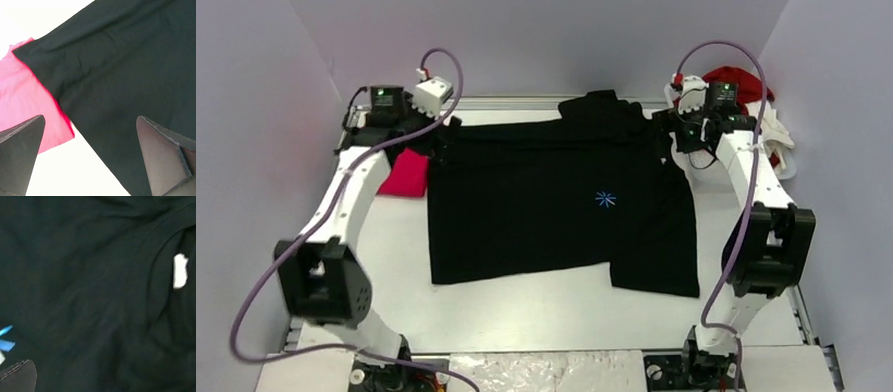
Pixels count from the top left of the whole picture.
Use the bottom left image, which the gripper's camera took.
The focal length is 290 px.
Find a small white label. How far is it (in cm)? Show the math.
Pixel: (180, 271)
Endpoints: (179, 288), (181, 254)
Apparent span = √((181 - 179)² + (288 - 254)²) = 34 px
Physical span ≈ 3.5 cm
Depth = focal length × physical span / apparent span = 290 × 3.5 / 34 = 29.9 cm
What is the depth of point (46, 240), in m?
0.301
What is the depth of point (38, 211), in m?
0.300
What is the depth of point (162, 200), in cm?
29.3
